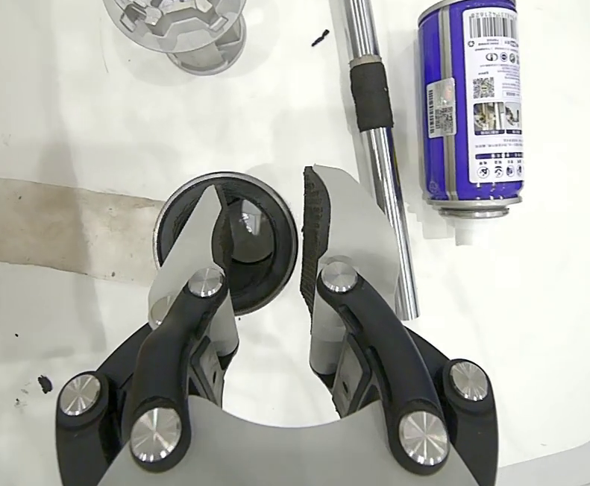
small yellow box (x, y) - not found
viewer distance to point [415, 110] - 18.5 centimetres
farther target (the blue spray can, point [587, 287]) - point [587, 287]
